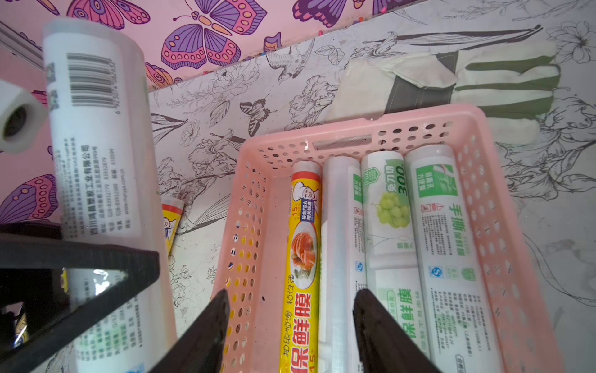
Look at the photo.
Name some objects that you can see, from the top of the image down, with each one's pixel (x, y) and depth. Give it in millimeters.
- pink plastic basket: [251, 261]; 260 mm
- yellow plastic wrap roll: [299, 347]; 205 mm

